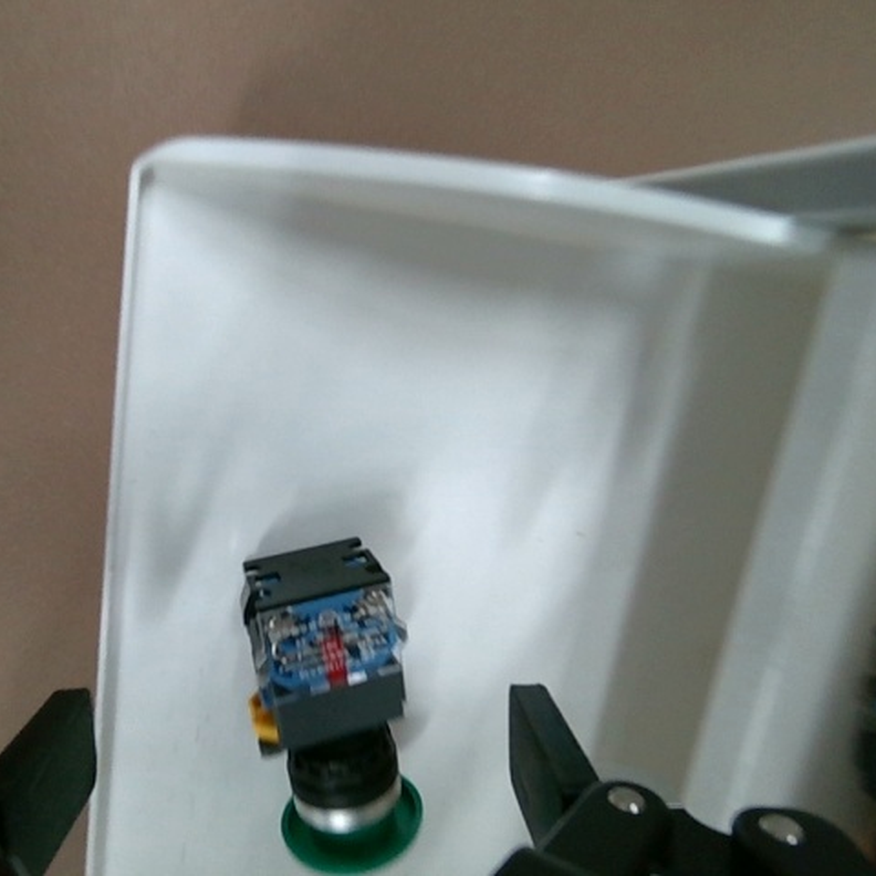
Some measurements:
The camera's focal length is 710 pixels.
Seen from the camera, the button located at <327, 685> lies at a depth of seven inches.
